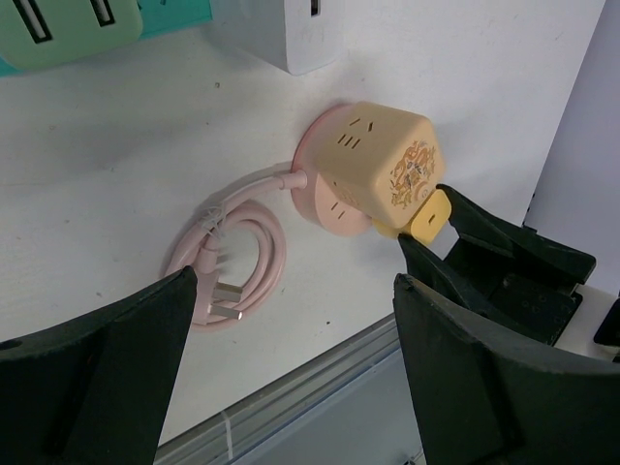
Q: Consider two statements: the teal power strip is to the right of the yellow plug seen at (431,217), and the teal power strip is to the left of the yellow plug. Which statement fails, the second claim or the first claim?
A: the first claim
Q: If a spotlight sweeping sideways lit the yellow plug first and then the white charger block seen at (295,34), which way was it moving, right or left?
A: left
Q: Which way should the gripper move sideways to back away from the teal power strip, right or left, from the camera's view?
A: right
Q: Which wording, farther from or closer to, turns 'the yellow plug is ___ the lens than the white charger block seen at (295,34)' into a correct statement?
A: farther from
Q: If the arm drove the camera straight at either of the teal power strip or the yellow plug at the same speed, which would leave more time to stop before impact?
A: the yellow plug
